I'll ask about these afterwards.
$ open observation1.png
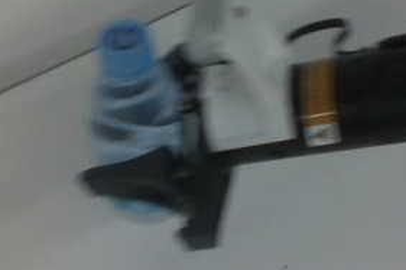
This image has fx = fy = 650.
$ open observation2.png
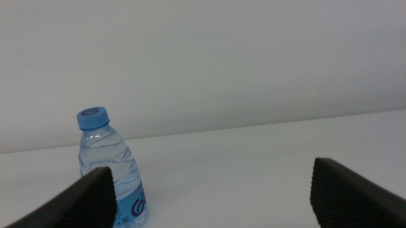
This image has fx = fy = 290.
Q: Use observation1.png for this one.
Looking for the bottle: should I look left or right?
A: Left
